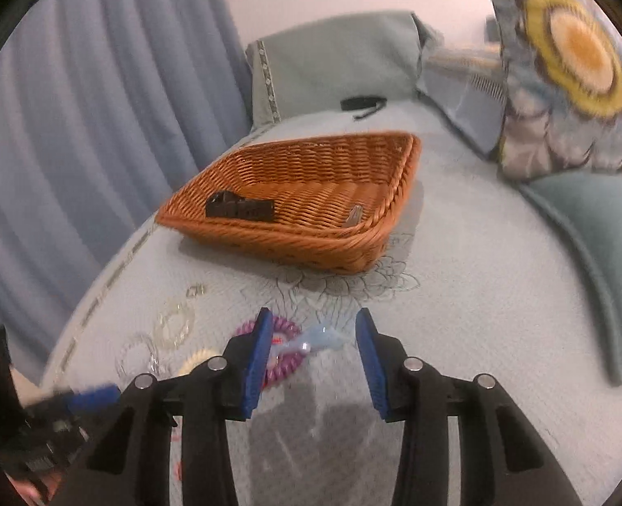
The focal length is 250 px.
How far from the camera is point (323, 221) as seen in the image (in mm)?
246

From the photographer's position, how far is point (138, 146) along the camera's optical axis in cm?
55.9

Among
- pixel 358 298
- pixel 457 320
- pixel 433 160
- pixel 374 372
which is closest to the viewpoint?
pixel 374 372

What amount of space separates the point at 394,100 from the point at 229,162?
0.806m

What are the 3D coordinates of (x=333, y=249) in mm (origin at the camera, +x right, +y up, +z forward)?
(13, 2, 146)

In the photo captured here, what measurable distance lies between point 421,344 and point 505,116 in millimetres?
305

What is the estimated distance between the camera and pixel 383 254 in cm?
21.5

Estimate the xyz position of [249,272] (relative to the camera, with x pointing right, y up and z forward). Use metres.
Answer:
(-0.060, -0.019, 0.240)

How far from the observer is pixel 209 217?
238 mm

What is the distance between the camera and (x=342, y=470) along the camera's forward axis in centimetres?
9.8

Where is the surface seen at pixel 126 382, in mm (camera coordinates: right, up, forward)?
(-178, -124, 171)

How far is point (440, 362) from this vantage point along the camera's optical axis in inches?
5.24

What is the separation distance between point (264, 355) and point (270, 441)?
0.254 ft

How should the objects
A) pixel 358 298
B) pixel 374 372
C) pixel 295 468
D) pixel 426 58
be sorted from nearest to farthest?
pixel 374 372 < pixel 295 468 < pixel 358 298 < pixel 426 58

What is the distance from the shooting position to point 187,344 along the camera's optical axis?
0.192m

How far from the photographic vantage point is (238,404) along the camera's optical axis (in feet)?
0.200

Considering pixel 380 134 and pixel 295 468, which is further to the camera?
pixel 380 134

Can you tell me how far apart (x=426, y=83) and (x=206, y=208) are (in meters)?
0.893

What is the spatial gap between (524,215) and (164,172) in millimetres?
908

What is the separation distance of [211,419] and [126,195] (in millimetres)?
753

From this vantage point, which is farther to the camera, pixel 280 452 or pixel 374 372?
pixel 280 452

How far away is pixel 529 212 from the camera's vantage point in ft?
0.703

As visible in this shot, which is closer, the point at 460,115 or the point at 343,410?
the point at 343,410
